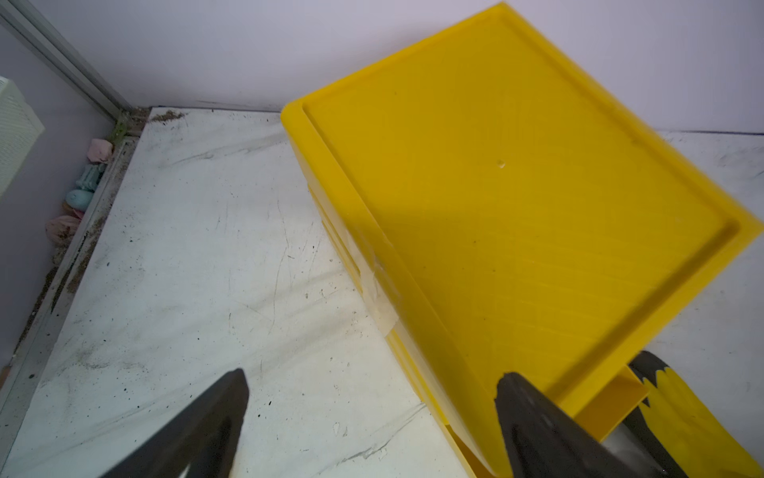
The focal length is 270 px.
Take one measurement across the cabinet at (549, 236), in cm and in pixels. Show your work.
True size ≈ 35.2 cm
Opposite edges: (434, 35), (641, 397)
Apparent size = √((641 − 434)² + (397 − 35)²) = 417 px
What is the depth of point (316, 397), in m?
0.307
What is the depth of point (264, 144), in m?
0.427
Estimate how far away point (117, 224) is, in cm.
37.7
